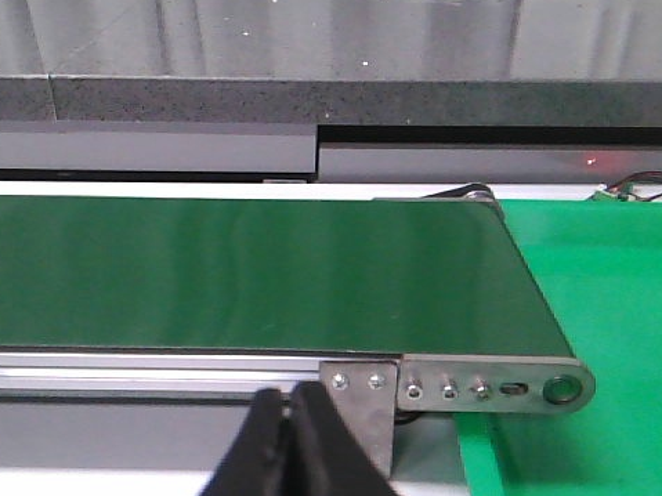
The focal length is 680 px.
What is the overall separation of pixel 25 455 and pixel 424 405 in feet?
0.633

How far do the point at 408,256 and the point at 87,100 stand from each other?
328 millimetres

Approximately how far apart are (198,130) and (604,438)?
0.394 meters

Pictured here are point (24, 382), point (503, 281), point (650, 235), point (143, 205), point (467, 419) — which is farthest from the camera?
point (650, 235)

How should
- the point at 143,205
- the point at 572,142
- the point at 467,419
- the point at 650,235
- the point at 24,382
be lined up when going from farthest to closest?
1. the point at 572,142
2. the point at 650,235
3. the point at 143,205
4. the point at 467,419
5. the point at 24,382

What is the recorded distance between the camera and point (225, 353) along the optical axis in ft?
0.948

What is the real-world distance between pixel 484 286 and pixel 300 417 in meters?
0.256

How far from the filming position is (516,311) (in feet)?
1.060

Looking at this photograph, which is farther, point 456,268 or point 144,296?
point 456,268

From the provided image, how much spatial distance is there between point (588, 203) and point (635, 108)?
12.3cm

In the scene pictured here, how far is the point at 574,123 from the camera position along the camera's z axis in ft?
1.918

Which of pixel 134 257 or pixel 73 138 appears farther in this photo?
pixel 73 138

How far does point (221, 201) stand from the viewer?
41.3 centimetres

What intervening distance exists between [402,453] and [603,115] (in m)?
0.374

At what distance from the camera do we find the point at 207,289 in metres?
0.329

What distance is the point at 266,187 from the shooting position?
60.4cm

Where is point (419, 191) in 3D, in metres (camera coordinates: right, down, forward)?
(0.077, -0.049, 0.601)

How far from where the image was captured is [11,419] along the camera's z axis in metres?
0.342

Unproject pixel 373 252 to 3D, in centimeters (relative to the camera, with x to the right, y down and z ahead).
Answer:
(2.3, 0.2, 36.7)

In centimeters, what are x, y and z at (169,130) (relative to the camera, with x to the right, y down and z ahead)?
(-13.9, -10.1, 58.0)

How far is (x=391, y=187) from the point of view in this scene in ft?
2.003

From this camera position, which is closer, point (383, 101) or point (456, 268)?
point (456, 268)

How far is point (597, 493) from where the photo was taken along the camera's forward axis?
31.7cm
